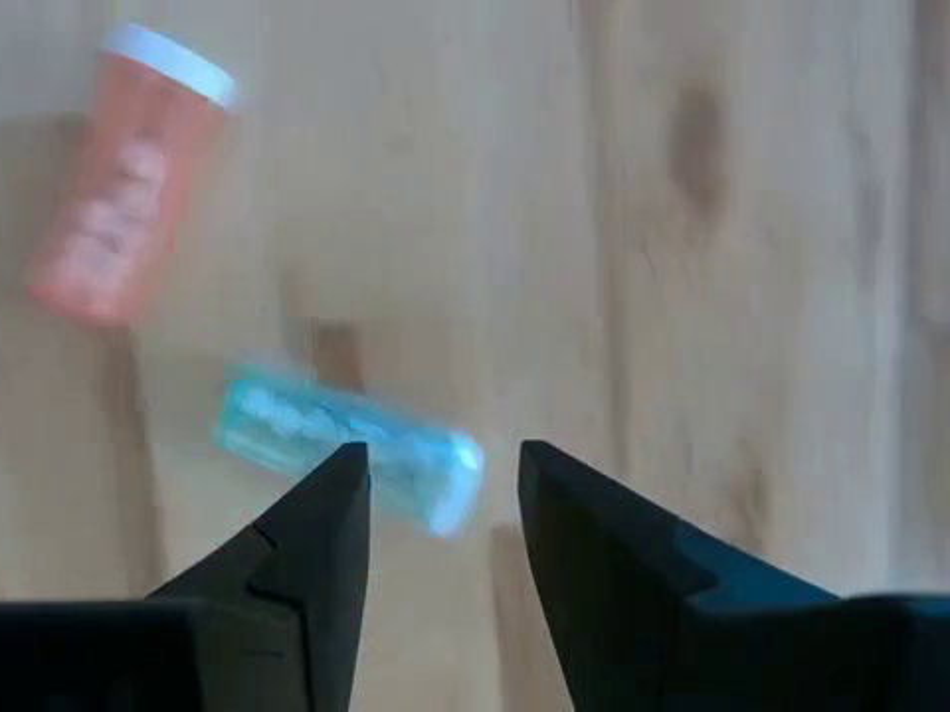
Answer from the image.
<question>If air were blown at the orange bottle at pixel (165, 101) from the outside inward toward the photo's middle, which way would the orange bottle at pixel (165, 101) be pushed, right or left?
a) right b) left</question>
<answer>a</answer>
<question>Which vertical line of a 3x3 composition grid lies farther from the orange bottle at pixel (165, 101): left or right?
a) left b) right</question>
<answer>b</answer>
